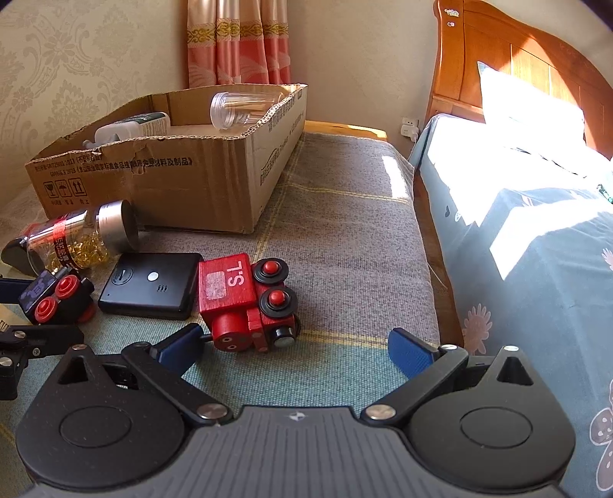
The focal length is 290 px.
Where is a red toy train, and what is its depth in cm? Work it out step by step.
Location: (248, 307)
Endpoints: (199, 307), (297, 298)
Span in the image = √((297 − 199)² + (307 − 298)²) = 98 px
Real span ≈ 4.8 cm
Distance from the camera = focal length × real span / span in the image = 290 × 4.8 / 98 = 14.2 cm
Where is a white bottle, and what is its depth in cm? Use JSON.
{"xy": [152, 123], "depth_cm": 27.8}
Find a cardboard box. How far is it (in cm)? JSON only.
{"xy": [207, 179], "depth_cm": 17.3}
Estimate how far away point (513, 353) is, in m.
0.07
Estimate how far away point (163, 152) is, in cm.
16.1
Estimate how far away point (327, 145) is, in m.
0.34
